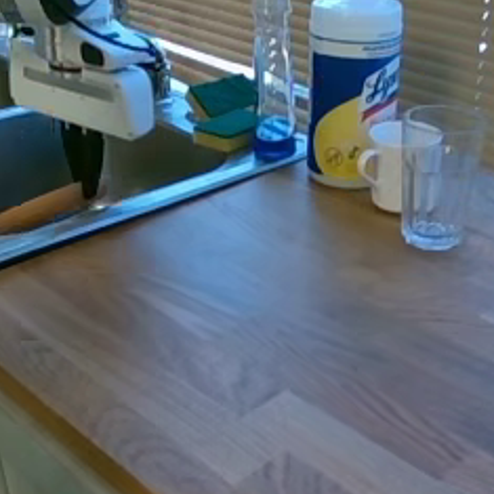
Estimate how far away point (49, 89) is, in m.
0.963
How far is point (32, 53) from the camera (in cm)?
95.5
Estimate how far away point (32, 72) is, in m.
0.972
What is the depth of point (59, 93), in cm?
95.6
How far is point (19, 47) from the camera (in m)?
0.964
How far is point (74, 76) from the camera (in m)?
0.935
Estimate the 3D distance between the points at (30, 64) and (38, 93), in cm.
3.4
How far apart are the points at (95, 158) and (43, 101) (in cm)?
8.8
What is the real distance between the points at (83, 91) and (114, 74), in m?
0.067
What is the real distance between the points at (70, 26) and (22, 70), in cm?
12.7
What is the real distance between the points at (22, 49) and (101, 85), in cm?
12.6
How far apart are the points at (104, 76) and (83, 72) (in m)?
0.030
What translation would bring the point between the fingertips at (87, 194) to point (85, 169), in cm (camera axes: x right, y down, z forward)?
0.6, -2.6, -3.3
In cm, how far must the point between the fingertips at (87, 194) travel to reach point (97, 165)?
4.4
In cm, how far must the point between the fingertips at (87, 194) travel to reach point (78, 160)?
4.7
